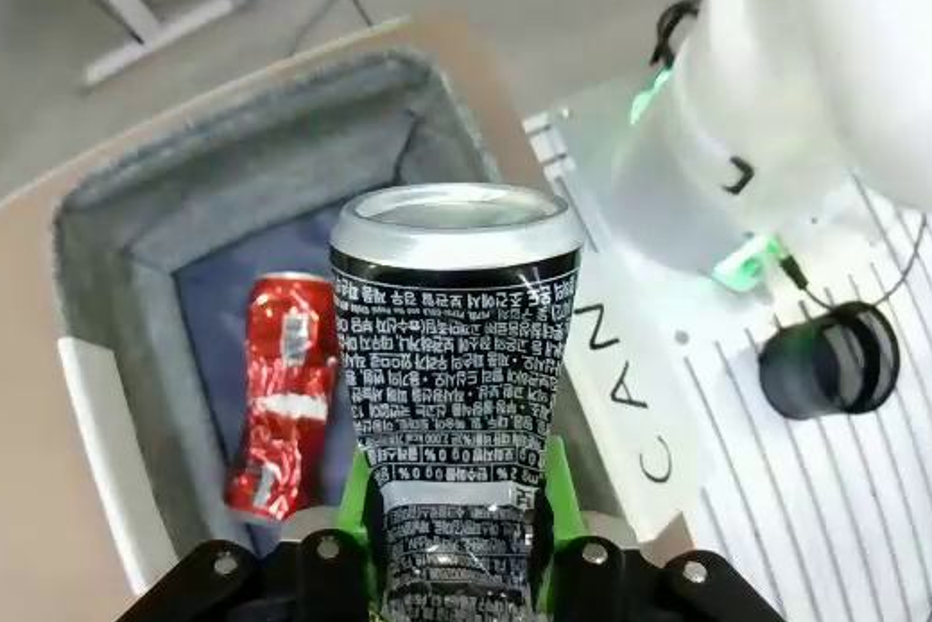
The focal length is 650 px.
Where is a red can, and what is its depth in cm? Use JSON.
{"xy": [285, 389], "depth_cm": 33.0}
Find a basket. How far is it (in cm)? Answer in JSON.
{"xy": [108, 250], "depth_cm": 35.7}
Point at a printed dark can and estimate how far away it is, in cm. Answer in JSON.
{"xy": [456, 400], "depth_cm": 11.4}
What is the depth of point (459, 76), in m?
0.406
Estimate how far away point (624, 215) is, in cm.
49.0
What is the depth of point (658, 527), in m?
0.253
